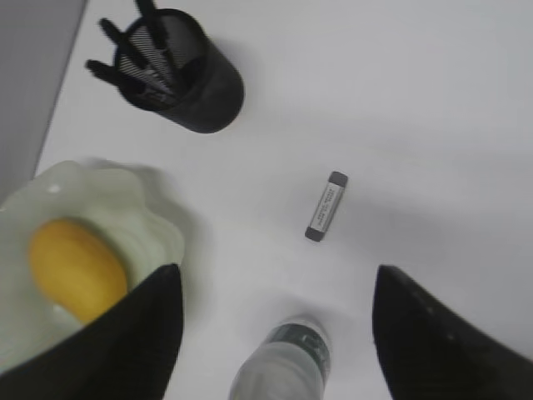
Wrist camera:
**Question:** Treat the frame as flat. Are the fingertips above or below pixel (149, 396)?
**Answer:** above

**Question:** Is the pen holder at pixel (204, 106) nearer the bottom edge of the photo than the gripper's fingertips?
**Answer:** no

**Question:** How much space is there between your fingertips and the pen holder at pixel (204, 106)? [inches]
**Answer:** 9.8

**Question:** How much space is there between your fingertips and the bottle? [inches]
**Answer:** 6.1

